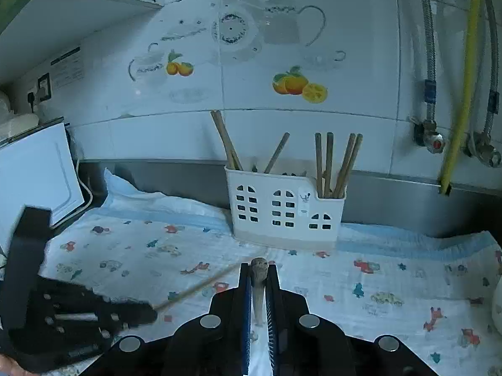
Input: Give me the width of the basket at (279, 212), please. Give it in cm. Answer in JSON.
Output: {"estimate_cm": 18.7}
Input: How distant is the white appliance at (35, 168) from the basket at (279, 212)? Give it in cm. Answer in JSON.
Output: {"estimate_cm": 57.6}
